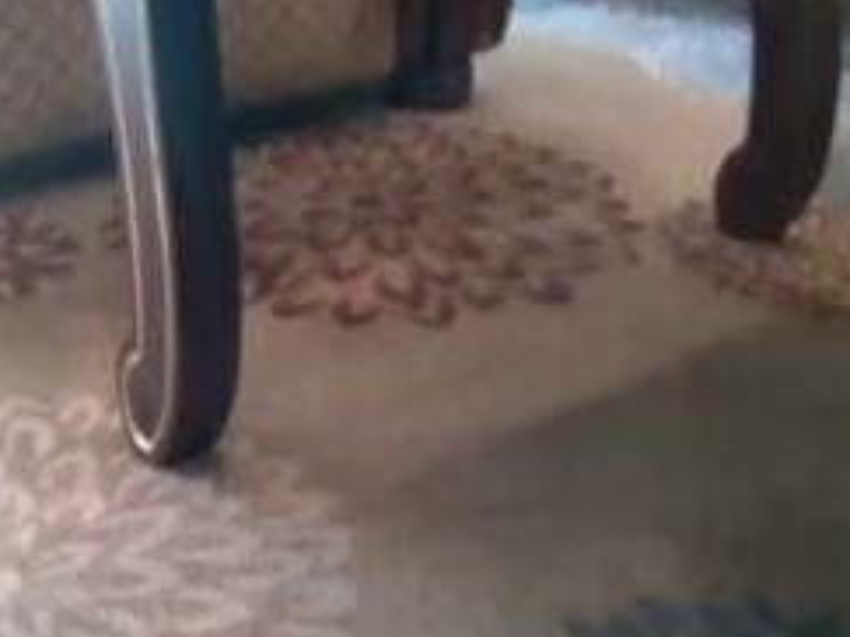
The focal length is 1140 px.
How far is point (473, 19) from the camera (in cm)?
152.5
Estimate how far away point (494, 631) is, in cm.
68.0
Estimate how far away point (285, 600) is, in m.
0.705
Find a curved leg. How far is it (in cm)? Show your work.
Location: (767, 183)
Edge pixels: (748, 110), (831, 126)
Size in the image = sqrt((831 - 748)^2 + (126 - 110)^2) = 85 px
True size ≈ 8.0 cm
Depth = focal length * true size / size in the image = 1140 * 8.0 / 85 = 107.3 cm
